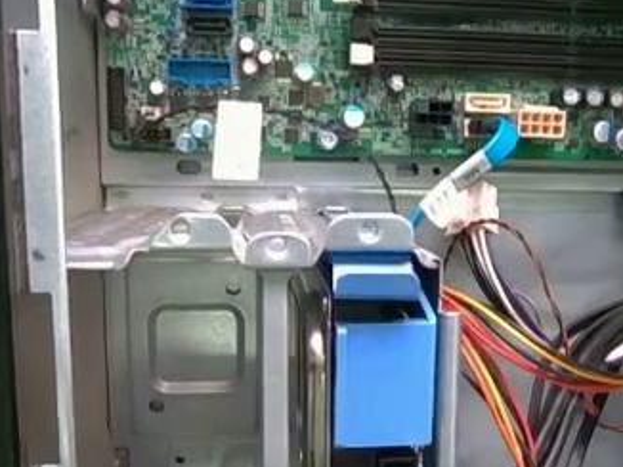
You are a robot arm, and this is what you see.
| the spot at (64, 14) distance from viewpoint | 240 mm |
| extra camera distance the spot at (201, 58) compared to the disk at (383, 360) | 124 mm |
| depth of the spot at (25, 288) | 134 mm |
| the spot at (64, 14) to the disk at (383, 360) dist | 157 mm |
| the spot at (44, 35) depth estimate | 131 mm |
